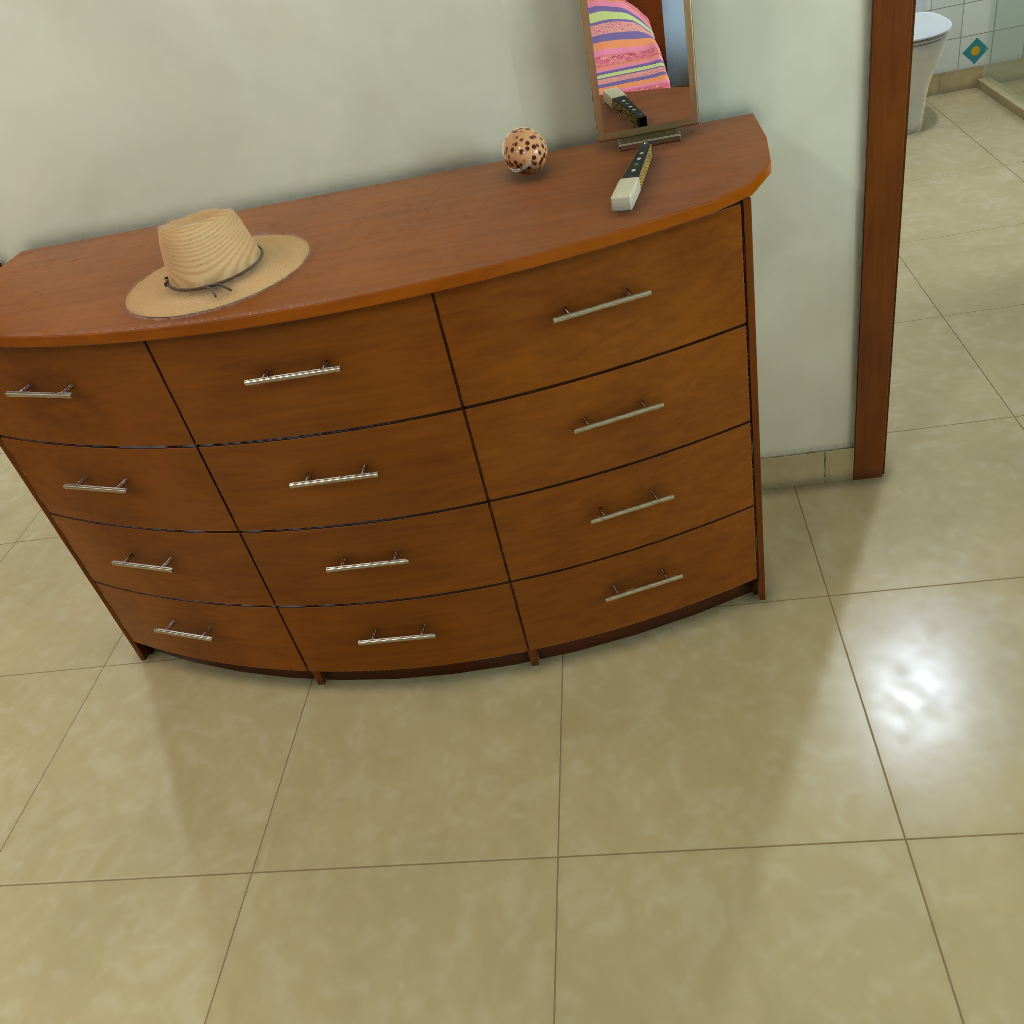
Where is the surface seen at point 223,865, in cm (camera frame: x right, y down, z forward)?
(-57.1, 70.0, 175.3)

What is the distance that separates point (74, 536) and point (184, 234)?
84.3 centimetres

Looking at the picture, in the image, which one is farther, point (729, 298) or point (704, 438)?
point (704, 438)

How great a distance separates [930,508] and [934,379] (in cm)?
60.3

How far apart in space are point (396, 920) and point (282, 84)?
1.634 m

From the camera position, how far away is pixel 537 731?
73.17 inches

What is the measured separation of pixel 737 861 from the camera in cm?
154.9

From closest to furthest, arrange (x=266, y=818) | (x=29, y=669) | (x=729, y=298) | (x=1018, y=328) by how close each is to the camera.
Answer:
(x=729, y=298) → (x=266, y=818) → (x=29, y=669) → (x=1018, y=328)

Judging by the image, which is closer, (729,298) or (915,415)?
(729,298)

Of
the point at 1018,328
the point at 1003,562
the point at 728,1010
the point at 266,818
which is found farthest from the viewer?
the point at 1018,328

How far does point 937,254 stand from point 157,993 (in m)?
3.224

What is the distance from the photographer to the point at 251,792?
74.10 inches

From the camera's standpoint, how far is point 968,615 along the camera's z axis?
1873 mm

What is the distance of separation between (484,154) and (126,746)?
5.108ft

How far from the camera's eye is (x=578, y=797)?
1714 mm

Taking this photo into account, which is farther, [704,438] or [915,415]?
[915,415]

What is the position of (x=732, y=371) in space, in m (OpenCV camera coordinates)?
(0.410, -0.262, 1.649)

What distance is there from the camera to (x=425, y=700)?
6.525 ft

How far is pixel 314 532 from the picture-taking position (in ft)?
5.725

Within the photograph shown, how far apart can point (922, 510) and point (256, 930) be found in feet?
5.708

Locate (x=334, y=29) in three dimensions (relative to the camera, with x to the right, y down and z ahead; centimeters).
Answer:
(-34.6, -94.2, 172.9)

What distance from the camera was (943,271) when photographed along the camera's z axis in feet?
10.076

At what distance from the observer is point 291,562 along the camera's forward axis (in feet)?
5.929
